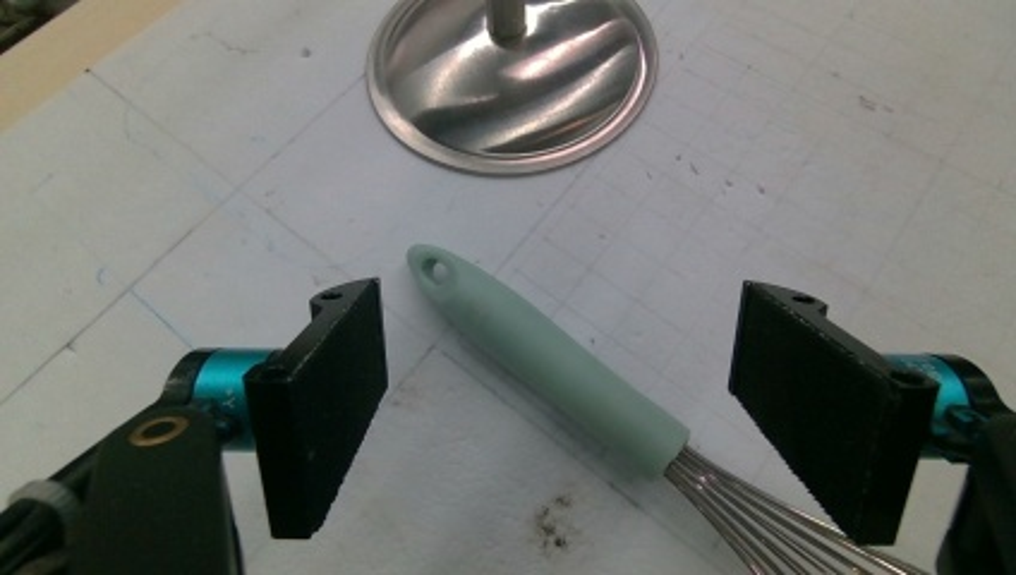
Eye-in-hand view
| depth to the whisk at (782, 540) (cm) | 18 |
| the mint-green handle width estimate (cm) | 2 |
| the mint-green handle tip-to-tip length (cm) | 13 |
